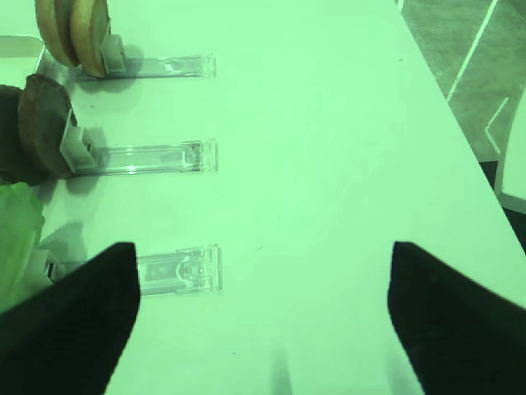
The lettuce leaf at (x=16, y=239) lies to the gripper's left.
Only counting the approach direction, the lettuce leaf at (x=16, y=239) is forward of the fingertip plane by 5.7 inches.
